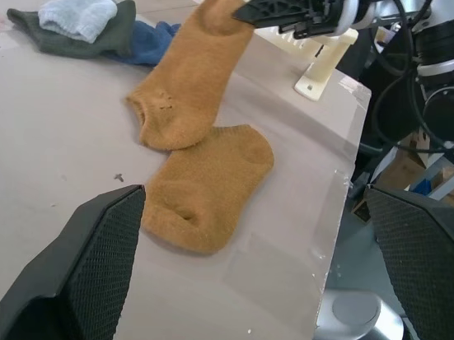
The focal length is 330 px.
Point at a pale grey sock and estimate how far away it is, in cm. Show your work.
Position in the image: (79, 15)
Opposite edges: (48, 30), (115, 5)
Apparent size = √((115 − 48)² + (30 − 5)²) = 72 px
Physical size ≈ 7.6 cm
Depth = focal length × physical size / apparent size = 330 × 7.6 / 72 = 34.8 cm
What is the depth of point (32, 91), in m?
0.27
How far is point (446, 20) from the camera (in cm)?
31.6
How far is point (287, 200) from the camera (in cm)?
31.1
